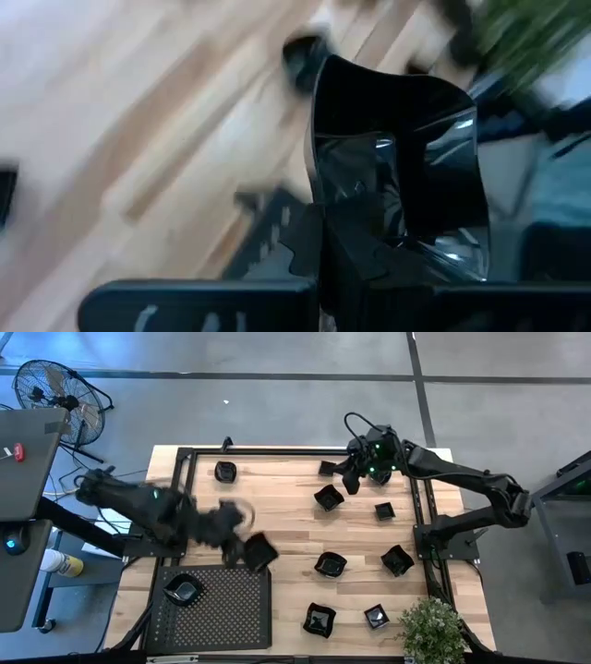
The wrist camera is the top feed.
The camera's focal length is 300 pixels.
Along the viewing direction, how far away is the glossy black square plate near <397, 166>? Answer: Approx. 17.3cm
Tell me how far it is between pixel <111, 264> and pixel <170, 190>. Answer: Approx. 9.7cm
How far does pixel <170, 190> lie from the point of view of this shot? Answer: Approx. 34.5cm
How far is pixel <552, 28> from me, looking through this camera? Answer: Approx. 41.0cm
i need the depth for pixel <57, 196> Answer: Approx. 29.9cm
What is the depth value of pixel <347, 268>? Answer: Approx. 7.2cm
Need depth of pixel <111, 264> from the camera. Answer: Approx. 31.3cm
